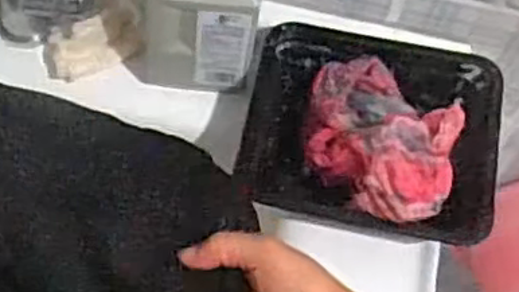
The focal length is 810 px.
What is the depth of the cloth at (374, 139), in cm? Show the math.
Endpoints: (377, 57), (378, 218)
Physical size ~ 12.5 cm
Size in pixels = sqrt((378 - 377)**2 + (218 - 57)**2) = 161 px
Depth = focal length * physical size / size in pixels = 810 * 12.5 / 161 = 62.9 cm
